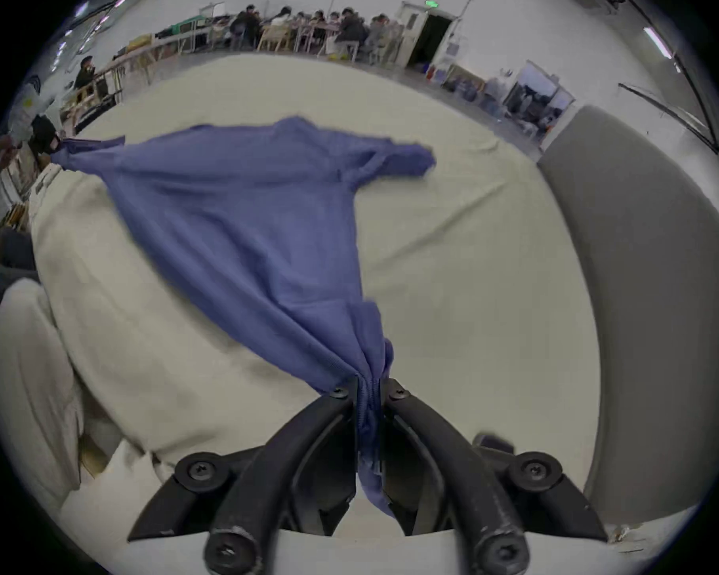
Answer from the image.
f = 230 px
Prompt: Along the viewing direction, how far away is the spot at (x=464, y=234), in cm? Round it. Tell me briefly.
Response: From the lens, the spot at (x=464, y=234) is about 34 centimetres away.

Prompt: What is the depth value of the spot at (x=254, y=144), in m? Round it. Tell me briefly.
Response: From the lens, the spot at (x=254, y=144) is about 0.29 metres away.

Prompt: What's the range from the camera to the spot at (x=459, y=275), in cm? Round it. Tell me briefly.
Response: The spot at (x=459, y=275) lies at roughly 29 centimetres from the camera.

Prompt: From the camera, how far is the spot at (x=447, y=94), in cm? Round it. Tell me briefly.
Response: The camera is separated from the spot at (x=447, y=94) by 351 centimetres.

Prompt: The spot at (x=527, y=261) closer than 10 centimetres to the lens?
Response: no

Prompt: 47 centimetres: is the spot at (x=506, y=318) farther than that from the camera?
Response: no

